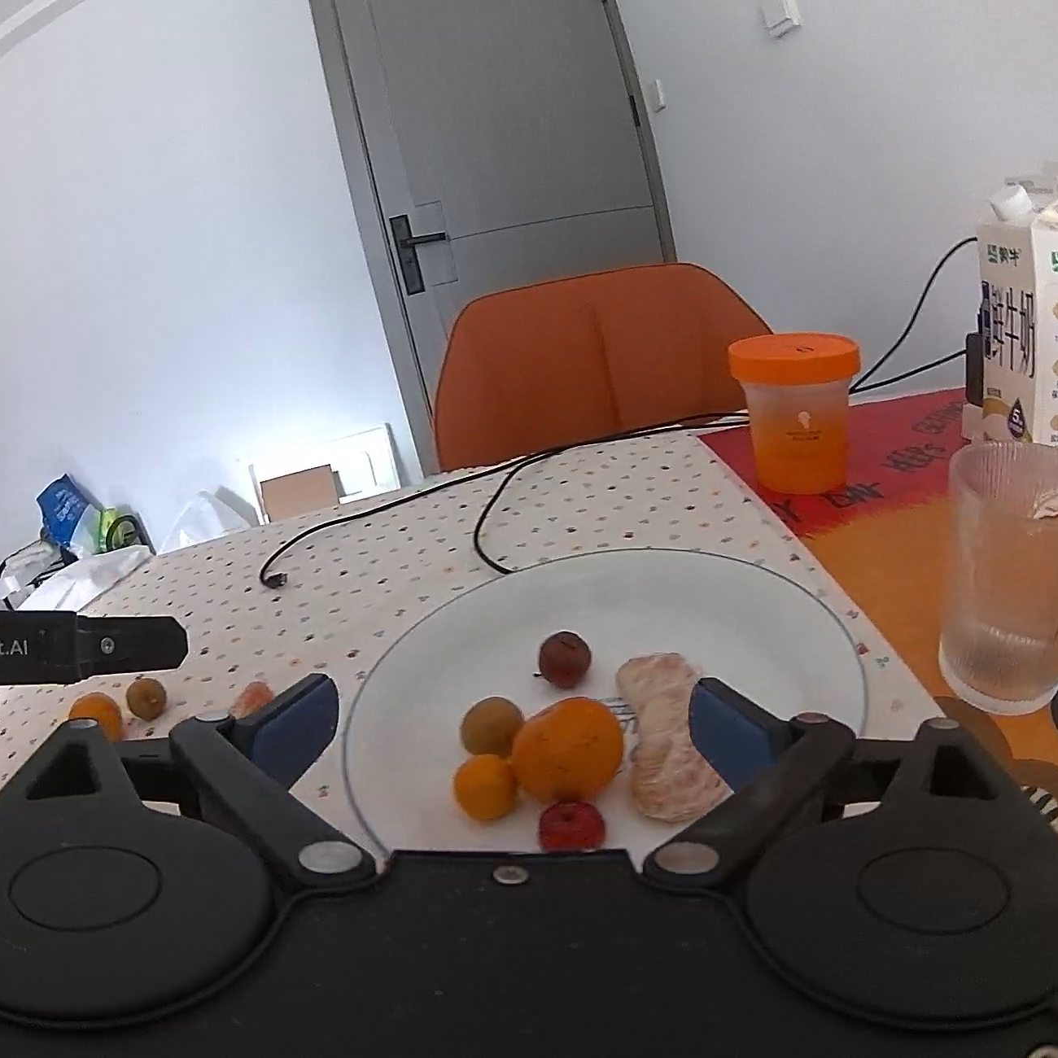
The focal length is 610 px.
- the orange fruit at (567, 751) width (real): 1.7 inches.
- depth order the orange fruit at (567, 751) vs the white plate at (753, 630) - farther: The white plate.
